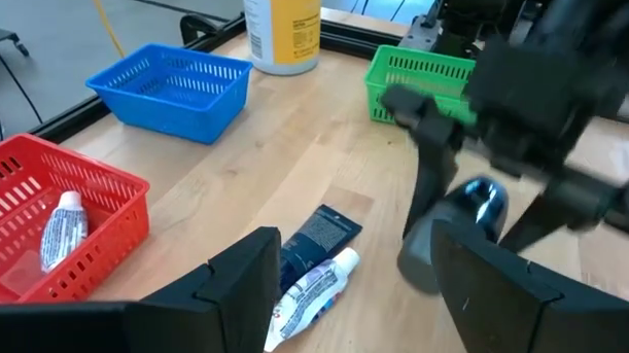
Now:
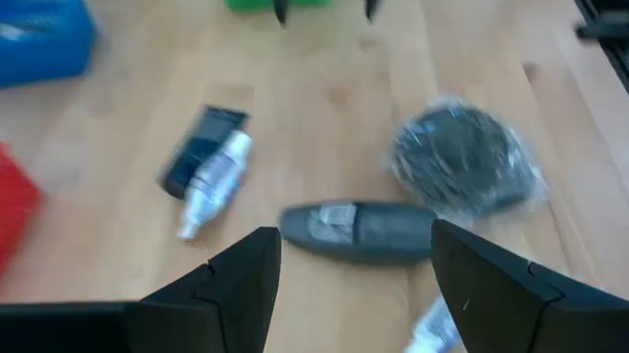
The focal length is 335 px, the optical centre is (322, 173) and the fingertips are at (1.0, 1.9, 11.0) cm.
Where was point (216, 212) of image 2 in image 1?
[300, 330]
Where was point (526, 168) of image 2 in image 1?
out of view
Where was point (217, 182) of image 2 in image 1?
[312, 295]
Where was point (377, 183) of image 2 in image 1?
out of view
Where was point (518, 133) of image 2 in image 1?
out of view
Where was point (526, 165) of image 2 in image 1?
out of view
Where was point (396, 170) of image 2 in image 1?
out of view
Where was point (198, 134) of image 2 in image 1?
[307, 232]
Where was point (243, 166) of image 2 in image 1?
[342, 283]
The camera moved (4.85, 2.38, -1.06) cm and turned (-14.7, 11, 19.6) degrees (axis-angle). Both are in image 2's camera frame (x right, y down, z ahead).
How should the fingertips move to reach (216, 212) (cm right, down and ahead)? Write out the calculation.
Match in image 1: (300, 330)
Lens distortion: small
Corrected for the turn = (300, 330) rotated by (14.7, -11, -19.6) degrees = (276, 246)
Parallax in x = 276 - 216 = 60 px
Pixels from centre = 276 - 322 = -46 px
Depth = (focal length * move right - pixels from centre * move ahead) / parallax = (335 * 4.85 - (-46) * (-1.06)) / 60 = (1624.75 - 48.76) / 60 = 1575.99 / 60 = 26.3 cm
Right of the camera = (x - centre x) * depth / focal length = (216 - 322) * 26.3 / 335 = -8.3 cm
Down from the camera = (y - centre y) * depth / focal length = (212 - 173) * 26.3 / 335 = 3.1 cm
From the fingertips = (right, down, depth) - fingertips = (-8.3, 3.1, 26.3) - (1.0, 1.9, 11.0) = (-9.3, 1.2, 15.3) cm
Would closing now pinch that exact spot? no
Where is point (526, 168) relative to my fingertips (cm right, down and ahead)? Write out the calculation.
Match in image 1: out of view, so can't triangulate
Estimated depth ≈ 26.1 cm
Right of the camera ≈ 16.1 cm
Down from the camera ≈ -0.4 cm
From the fingertips = (right, down, depth) - fingertips = (16.1, -0.4, 26.1) - (1.0, 1.9, 11.0) = (15.1, -2.3, 15.1) cm
Would closing now pinch that exact spot? no
